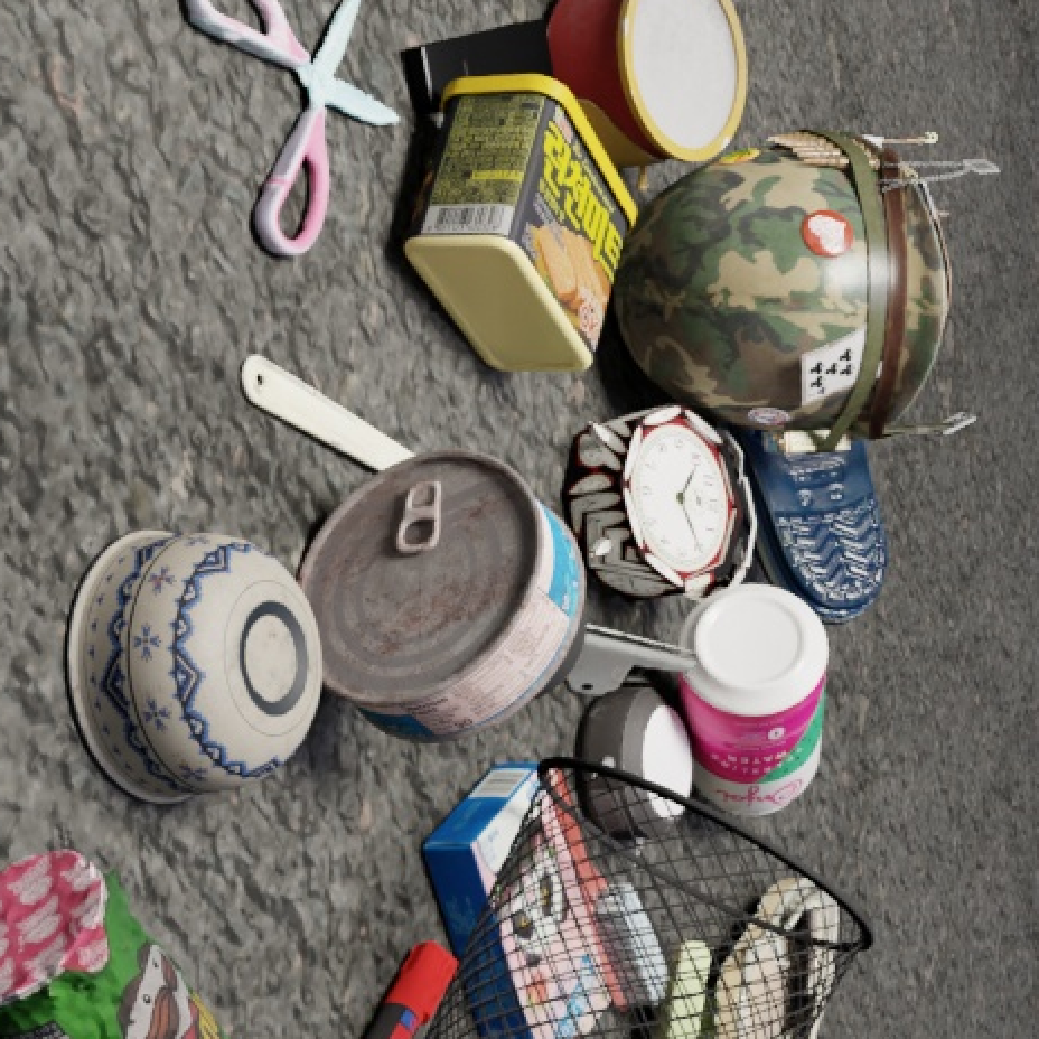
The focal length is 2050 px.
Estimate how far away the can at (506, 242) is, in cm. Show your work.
Edges: (519, 73), (519, 373)
Real size parallel to the image plane ≈ 15.8 cm
Size in the image = 373 - 73 = 300 px
Distance from the camera = focal length · real size / size in the image = 2050 · 15.8 / 300 = 108.0 cm
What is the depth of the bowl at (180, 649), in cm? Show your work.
Edges: (170, 531), (170, 803)
Real size parallel to the image plane ≈ 11.2 cm
Size in the image = 803 - 531 = 272 px
Distance from the camera = focal length · real size / size in the image = 2050 · 11.2 / 272 = 84.4 cm
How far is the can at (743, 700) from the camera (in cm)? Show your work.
Edges: (762, 583), (740, 816)
Real size parallel to the image plane ≈ 14.4 cm
Size in the image = √((762 - 740)² + (816 - 583)²) = 234 px
Distance from the camera = focal length · real size / size in the image = 2050 · 14.4 / 234 = 126.2 cm
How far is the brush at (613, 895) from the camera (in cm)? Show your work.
Edges: (560, 770), (647, 1006)
Real size parallel to the image plane ≈ 14.5 cm
Size in the image = √((647 - 560)² + (1006 - 770)²) = 252 px
Distance from the camera = focal length · real size / size in the image = 2050 · 14.5 / 252 = 118.0 cm
